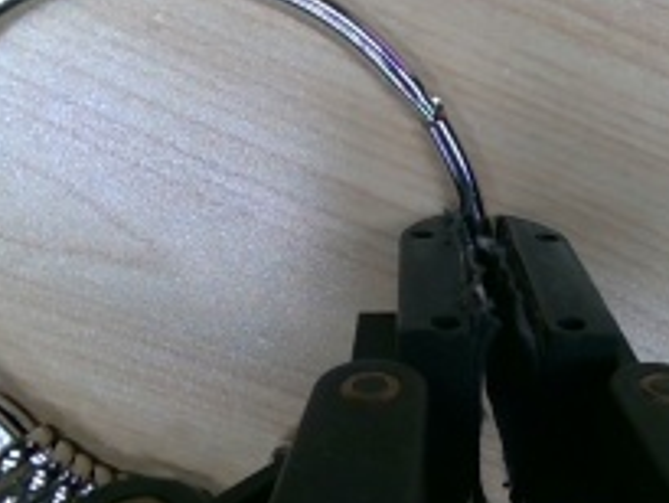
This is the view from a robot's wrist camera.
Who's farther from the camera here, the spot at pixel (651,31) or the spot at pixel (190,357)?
spot at pixel (190,357)
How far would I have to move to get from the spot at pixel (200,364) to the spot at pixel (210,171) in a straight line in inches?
1.2
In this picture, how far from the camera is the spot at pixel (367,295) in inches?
4.3
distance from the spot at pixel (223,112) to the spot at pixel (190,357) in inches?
1.5
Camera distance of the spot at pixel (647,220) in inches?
4.0
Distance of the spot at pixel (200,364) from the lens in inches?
4.5
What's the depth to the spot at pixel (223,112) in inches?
4.0
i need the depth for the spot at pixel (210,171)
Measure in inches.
4.1
